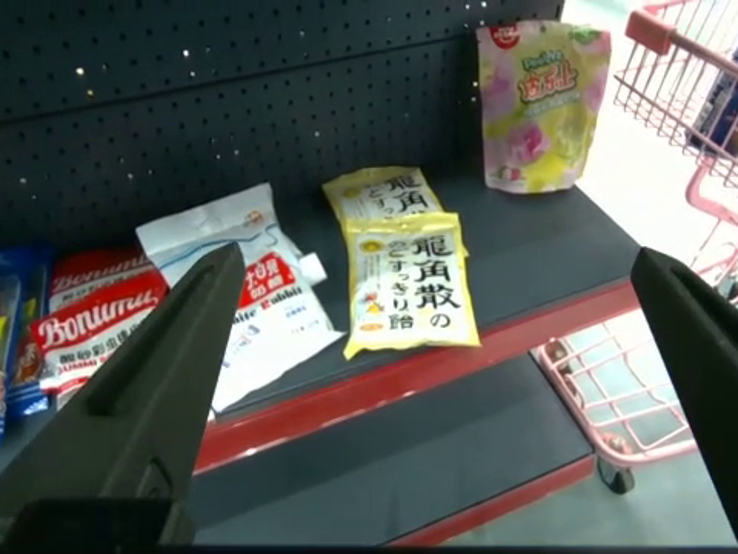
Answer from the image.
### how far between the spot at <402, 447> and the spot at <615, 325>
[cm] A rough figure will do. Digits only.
59

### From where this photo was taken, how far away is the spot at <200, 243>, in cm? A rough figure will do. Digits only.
54

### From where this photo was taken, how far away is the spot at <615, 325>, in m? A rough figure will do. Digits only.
1.09

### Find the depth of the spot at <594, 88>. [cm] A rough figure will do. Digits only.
60

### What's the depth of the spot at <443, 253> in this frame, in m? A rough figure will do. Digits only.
0.55

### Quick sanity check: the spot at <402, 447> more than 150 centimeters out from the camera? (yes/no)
no

